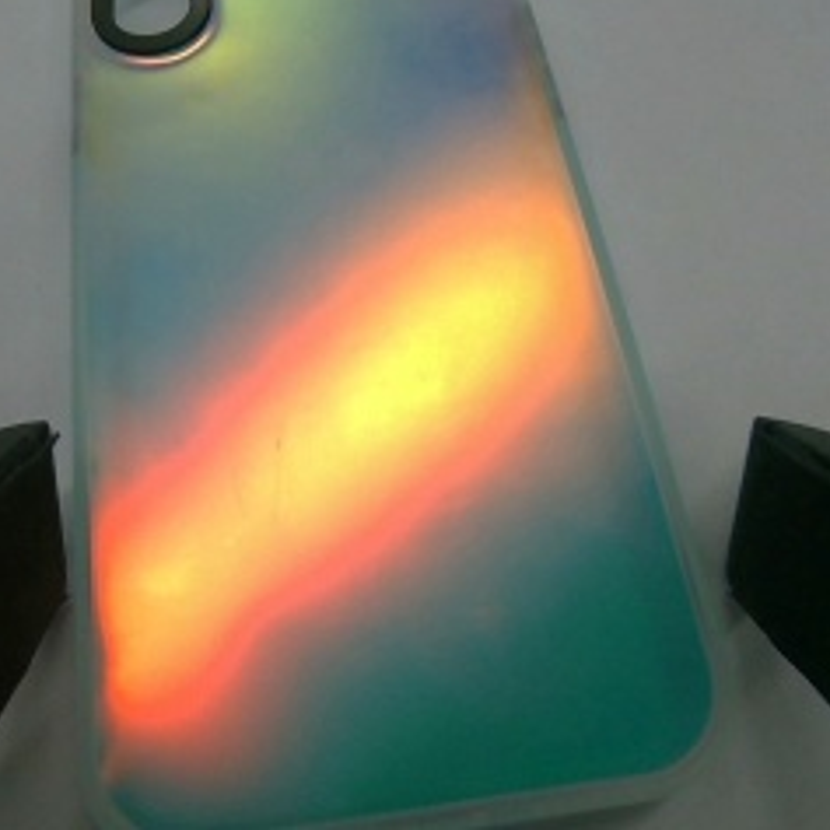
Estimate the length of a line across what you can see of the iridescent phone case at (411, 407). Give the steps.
True size ≈ 7.2 cm
Endpoints: (75, 407), (646, 407)
Size in pixels = 646 - 75 = 571 px
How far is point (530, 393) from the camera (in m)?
0.095
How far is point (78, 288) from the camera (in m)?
0.115
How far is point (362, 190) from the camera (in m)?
0.105
